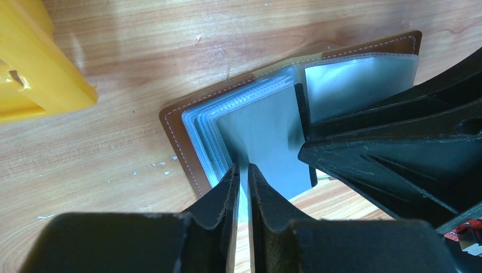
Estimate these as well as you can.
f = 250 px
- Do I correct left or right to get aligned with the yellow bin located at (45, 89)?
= left
